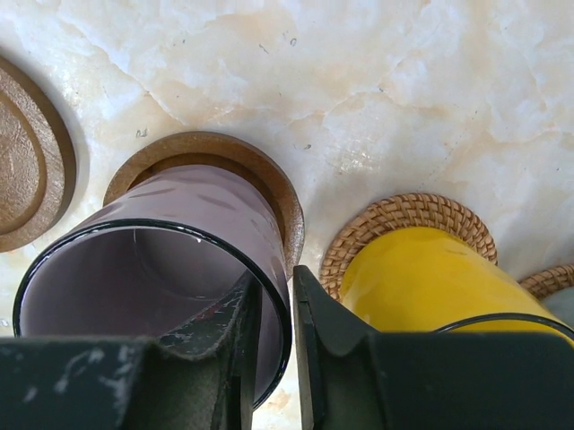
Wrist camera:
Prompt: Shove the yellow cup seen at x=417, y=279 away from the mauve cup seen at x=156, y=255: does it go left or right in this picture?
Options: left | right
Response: right

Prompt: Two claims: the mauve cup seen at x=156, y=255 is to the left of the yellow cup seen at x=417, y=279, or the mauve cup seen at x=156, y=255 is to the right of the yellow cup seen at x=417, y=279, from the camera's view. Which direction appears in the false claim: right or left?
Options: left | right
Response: right

